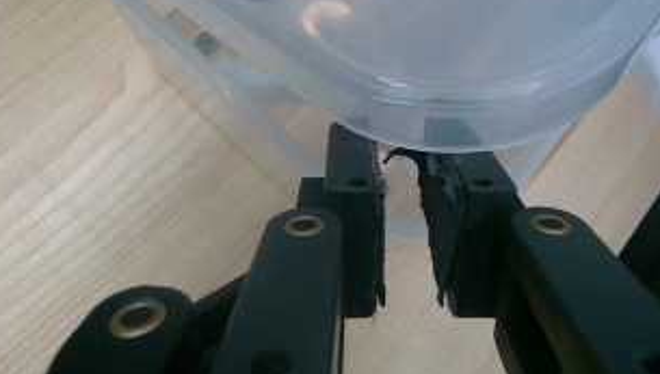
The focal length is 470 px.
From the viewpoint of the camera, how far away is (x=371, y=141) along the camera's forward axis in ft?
0.328

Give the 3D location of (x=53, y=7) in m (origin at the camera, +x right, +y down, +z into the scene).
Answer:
(-0.147, -0.096, 0.252)

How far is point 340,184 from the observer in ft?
0.278

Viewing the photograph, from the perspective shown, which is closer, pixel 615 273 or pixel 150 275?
pixel 615 273

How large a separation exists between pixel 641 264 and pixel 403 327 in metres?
0.145

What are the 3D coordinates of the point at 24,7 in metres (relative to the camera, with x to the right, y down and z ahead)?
(-0.161, -0.095, 0.251)

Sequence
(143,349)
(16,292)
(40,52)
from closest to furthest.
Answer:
(143,349) → (16,292) → (40,52)

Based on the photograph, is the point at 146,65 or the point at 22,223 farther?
the point at 146,65

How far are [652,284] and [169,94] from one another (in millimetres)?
280

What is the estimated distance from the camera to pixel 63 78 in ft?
0.797

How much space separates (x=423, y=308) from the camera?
22.6cm

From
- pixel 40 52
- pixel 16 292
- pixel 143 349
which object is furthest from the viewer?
pixel 40 52

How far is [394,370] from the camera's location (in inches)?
8.61

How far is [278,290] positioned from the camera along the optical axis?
6.2 cm

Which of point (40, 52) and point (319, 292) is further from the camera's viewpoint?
point (40, 52)

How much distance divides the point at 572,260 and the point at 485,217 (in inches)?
0.72

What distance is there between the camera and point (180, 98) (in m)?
0.243

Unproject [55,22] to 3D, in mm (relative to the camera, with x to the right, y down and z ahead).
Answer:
(-144, -87, 250)

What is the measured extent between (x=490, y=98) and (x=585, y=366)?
0.055 metres

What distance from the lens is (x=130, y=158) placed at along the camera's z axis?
0.235m

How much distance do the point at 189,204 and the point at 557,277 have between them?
196 mm

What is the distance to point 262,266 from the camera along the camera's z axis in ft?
0.221

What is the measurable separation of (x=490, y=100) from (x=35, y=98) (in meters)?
0.234
